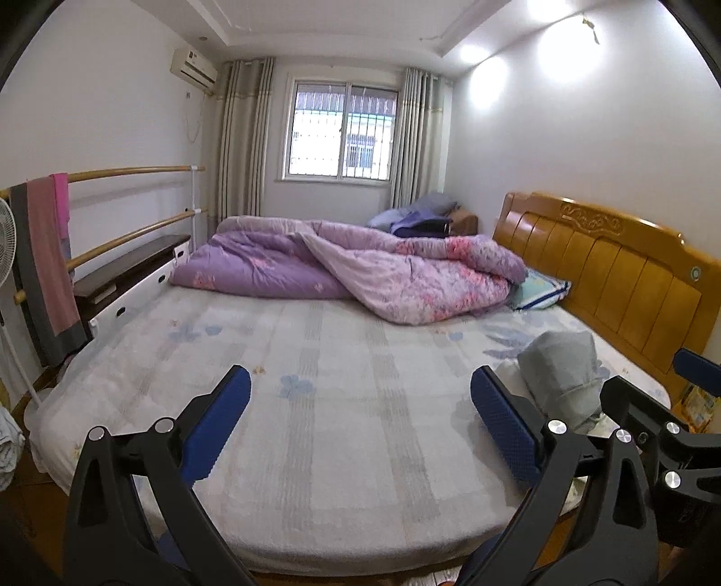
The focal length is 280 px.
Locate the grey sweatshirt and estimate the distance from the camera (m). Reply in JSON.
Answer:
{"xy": [559, 374], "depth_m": 0.479}

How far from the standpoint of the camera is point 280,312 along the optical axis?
0.956 meters

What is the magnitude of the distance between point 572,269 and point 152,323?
194.5 centimetres

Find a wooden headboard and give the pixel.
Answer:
(608, 280)

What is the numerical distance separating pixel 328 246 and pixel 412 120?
9.478 feet

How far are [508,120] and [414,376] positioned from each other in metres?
2.393

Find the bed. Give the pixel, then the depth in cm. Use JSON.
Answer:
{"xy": [352, 342], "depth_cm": 81.3}

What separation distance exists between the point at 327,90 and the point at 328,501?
13.199 feet

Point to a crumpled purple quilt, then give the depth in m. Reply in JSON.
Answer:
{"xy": [360, 270], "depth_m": 1.134}

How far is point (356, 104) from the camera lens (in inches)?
119.99

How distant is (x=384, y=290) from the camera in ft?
3.488

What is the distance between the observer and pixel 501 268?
3.970ft

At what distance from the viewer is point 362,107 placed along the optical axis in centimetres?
307.5

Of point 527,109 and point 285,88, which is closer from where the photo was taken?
point 527,109

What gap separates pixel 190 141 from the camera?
2.552m

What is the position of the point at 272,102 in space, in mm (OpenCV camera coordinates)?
(-1177, -2508, 2783)

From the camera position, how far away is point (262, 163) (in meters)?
3.062

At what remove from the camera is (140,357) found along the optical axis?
56.1 cm

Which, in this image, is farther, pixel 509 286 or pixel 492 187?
pixel 492 187

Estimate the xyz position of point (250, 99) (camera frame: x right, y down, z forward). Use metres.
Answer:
(-1.433, -2.487, 2.619)

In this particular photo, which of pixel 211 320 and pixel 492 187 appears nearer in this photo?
pixel 211 320
